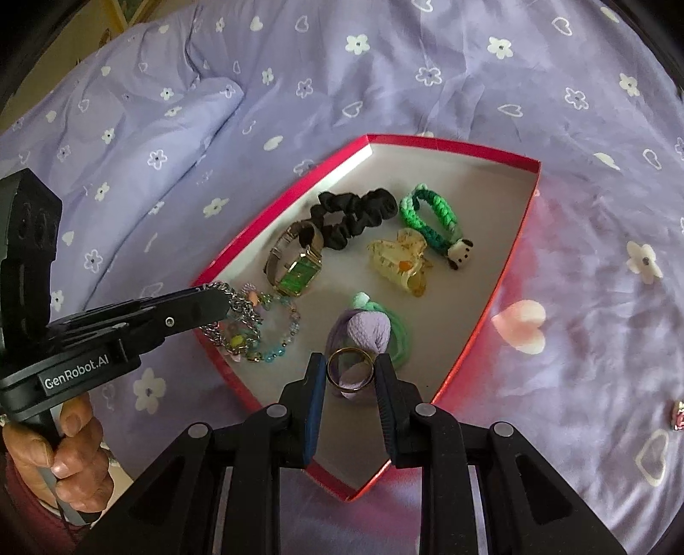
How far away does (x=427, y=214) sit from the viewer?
0.670 feet

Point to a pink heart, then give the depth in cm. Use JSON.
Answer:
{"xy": [520, 327], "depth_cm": 12.9}

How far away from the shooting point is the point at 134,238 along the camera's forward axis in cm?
37.7

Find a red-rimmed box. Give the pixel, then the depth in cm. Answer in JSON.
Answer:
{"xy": [470, 299], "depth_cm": 15.1}

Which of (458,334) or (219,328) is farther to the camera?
(219,328)

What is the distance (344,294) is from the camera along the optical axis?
0.184 meters

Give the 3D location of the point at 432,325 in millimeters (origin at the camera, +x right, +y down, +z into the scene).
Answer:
(51, 19, 150)

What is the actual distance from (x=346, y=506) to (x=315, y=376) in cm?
6.9

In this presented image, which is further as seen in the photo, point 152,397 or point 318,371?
point 152,397

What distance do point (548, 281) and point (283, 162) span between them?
1.134ft

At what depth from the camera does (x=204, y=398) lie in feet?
0.531

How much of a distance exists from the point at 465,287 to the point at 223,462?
15.8 cm

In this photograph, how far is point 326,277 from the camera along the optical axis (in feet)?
0.648

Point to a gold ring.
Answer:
(351,369)

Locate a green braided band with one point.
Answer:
[432,218]

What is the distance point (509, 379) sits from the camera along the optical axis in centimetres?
11.3

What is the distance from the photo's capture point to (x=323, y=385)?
103 mm

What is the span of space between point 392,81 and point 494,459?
46.6cm

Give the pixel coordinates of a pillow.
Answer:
[128,141]

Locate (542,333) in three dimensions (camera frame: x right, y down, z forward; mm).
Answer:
(113, 23, 121)

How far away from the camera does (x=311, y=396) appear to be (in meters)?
0.087

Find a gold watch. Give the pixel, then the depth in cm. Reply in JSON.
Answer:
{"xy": [295, 265], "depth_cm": 18.2}

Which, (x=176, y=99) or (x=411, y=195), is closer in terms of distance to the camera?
(x=411, y=195)
